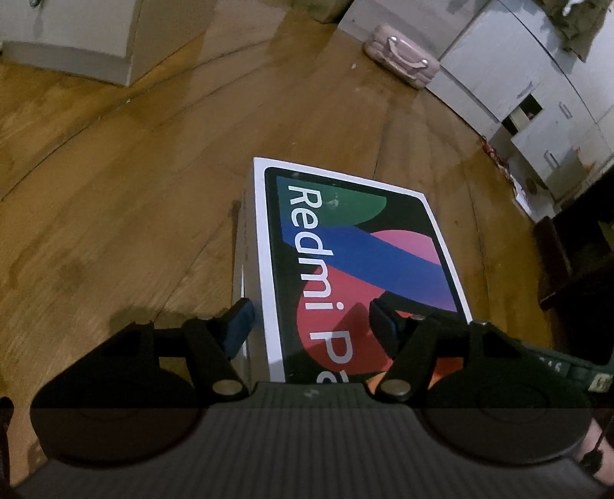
Tell me the distance between the point at (465, 117) and the pink bag located at (401, 65). Use a full sentence.

The point at (465, 117) and the pink bag located at (401, 65) sit about 45.8cm from each other.

If I drew a straight line from the point at (112, 296) to the point at (207, 167), how long would it be? Use a full sentence.

Measured point to point, the point at (112, 296) and the point at (207, 167) are 16.0cm apart.

